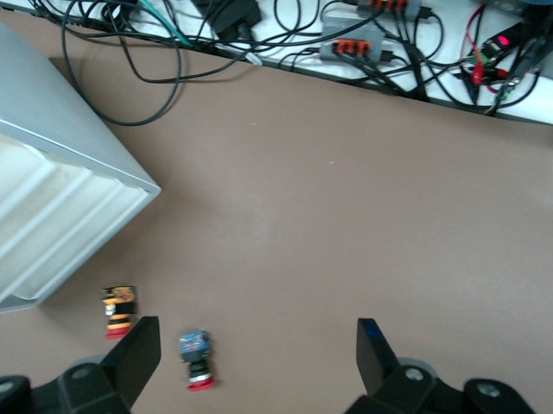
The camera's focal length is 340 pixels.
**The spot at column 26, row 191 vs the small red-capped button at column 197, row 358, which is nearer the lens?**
The spot at column 26, row 191.

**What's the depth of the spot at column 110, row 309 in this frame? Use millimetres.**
494 millimetres.

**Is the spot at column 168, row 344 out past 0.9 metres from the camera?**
No.

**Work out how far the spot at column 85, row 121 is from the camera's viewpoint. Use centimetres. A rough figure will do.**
49 centimetres.

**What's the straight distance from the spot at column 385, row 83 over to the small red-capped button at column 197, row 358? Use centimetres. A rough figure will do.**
50 centimetres.

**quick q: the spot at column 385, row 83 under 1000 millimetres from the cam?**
Yes.

